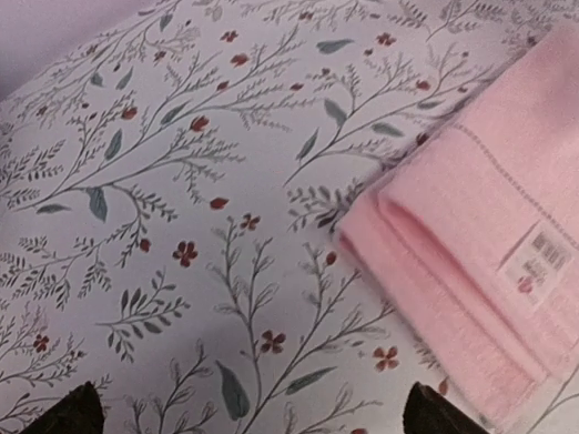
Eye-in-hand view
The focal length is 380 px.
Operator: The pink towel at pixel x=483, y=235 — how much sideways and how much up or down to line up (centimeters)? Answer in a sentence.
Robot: To aim the arm at the pink towel at pixel x=483, y=235, jog it 12 centimeters to the right and 0 centimeters up.
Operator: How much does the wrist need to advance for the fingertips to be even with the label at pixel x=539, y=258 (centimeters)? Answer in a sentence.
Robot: Along the tool axis, the label at pixel x=539, y=258 sits beyond the tool tip by 8 centimeters.
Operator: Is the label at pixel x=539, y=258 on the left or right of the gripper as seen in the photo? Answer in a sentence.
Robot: Compared with the jaws, the label at pixel x=539, y=258 is off to the right.
